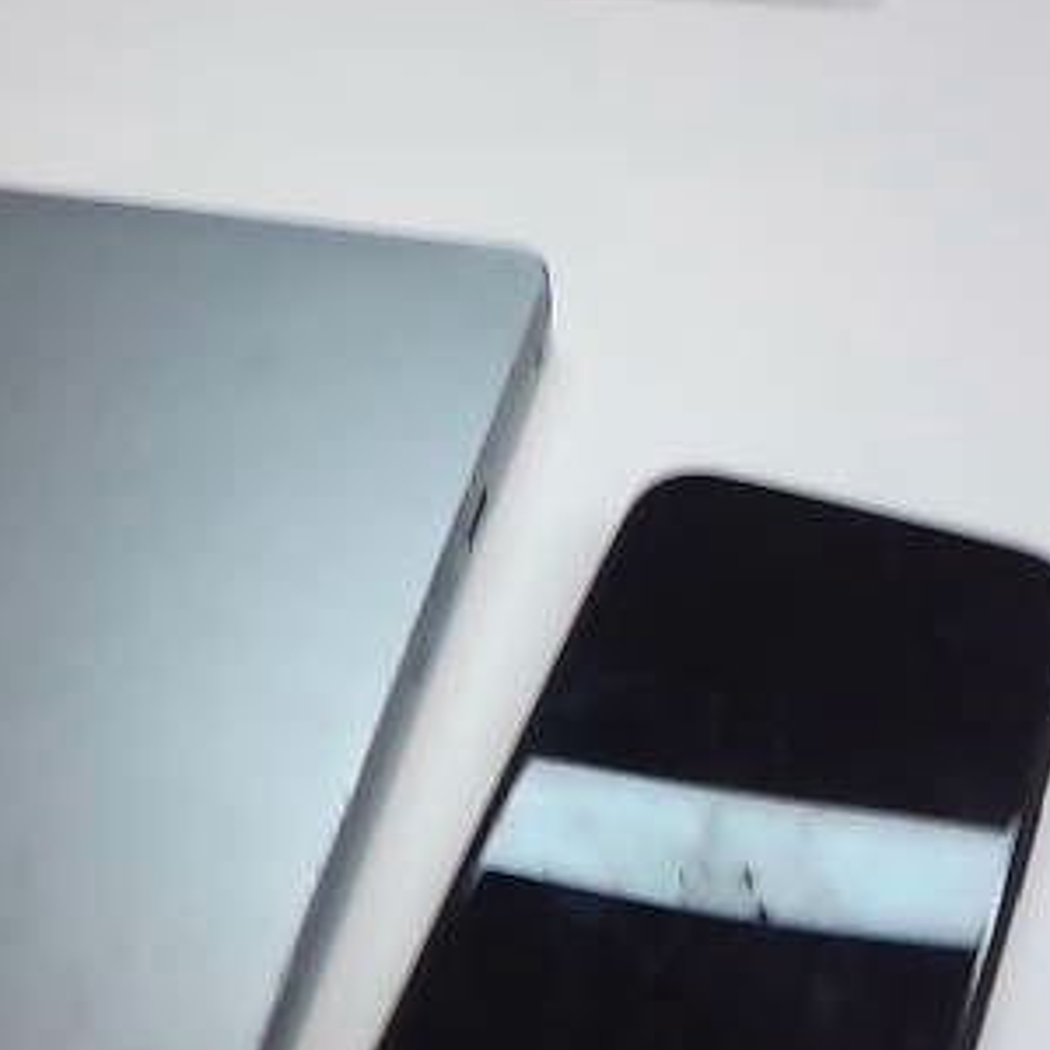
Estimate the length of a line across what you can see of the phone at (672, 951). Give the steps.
Physical size: about 7.9 cm
Endpoints: (454, 890), (973, 1036)
Apparent size = sqrt((973 - 454)^2 + (1036 - 890)^2) = 539 px
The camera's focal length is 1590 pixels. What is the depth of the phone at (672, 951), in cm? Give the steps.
Depth = focal length * physical size / apparent size = 1590 * 7.9 / 539 = 23.3 cm
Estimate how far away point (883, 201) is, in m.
0.36
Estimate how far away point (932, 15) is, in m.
0.40
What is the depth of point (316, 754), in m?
0.27
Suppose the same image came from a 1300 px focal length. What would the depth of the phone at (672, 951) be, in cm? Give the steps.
Depth = focal length * physical size / apparent size = 1300 * 7.9 / 539 = 19.1 cm
